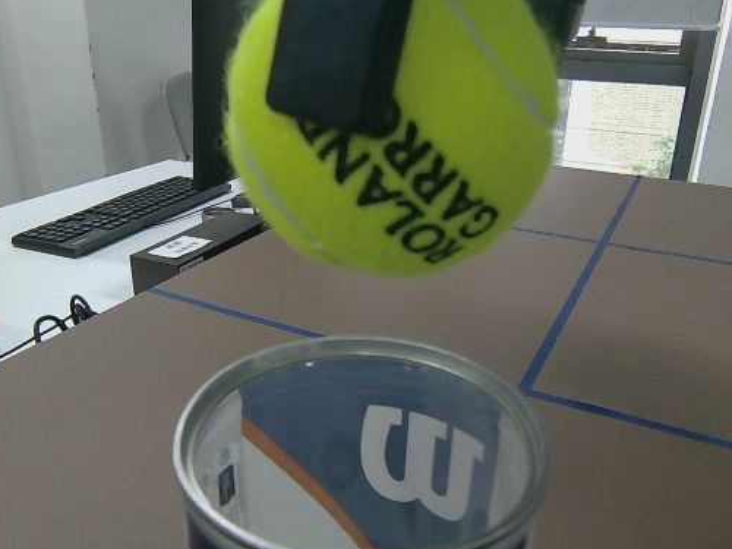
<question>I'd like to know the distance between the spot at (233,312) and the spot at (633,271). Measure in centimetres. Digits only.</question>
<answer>45.7</answer>
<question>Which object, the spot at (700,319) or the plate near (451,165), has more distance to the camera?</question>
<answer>Plate not visible.</answer>
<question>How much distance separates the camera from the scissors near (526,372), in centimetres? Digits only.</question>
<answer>Not in this picture.</answer>
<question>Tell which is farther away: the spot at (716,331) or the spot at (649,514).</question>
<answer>spot at (716,331)</answer>
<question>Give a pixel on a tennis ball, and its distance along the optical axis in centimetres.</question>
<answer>(454,116), 10.0 cm</answer>
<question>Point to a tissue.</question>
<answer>No tissue in view.</answer>
